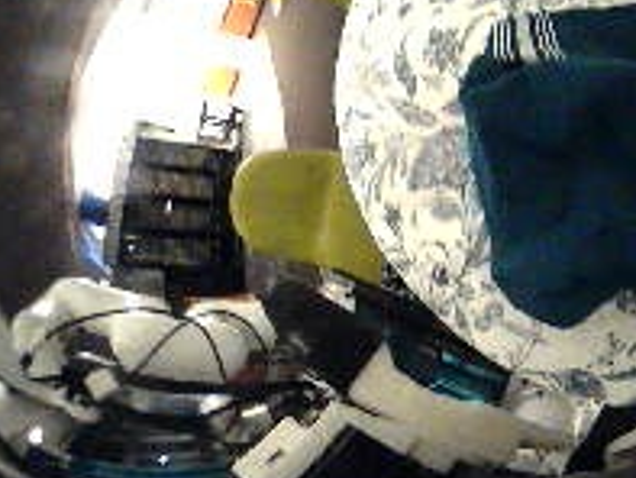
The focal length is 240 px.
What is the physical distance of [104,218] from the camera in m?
3.000

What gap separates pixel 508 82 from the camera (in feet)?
0.430

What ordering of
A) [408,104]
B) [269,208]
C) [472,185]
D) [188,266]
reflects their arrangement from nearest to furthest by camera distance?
[472,185]
[408,104]
[269,208]
[188,266]

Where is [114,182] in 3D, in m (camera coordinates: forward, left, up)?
(2.767, 2.844, 0.620)

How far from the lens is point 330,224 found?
1072 mm

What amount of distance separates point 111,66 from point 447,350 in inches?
194.83

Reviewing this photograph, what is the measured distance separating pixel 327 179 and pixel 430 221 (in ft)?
2.500

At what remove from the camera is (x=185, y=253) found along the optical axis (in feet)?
11.367

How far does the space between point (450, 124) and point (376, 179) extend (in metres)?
0.148

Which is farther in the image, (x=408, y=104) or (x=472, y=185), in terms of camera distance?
(x=408, y=104)

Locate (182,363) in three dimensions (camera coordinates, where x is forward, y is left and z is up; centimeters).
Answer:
(29.4, 17.6, -17.3)

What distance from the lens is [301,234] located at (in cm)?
104.6

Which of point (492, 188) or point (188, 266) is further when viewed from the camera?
point (188, 266)

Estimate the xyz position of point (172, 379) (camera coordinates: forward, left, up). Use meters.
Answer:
(0.282, 0.187, -0.195)

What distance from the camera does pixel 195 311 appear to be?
0.406 m

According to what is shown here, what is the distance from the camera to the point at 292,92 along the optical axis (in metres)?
2.564

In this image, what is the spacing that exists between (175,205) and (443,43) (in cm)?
384.9

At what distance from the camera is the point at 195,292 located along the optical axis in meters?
3.494

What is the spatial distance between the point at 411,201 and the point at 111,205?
3792 millimetres

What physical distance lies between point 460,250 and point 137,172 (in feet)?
13.239

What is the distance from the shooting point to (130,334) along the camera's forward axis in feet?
0.905

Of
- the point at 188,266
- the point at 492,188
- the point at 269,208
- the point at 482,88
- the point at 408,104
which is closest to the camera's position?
the point at 482,88

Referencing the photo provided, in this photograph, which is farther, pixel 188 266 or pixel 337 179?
pixel 188 266
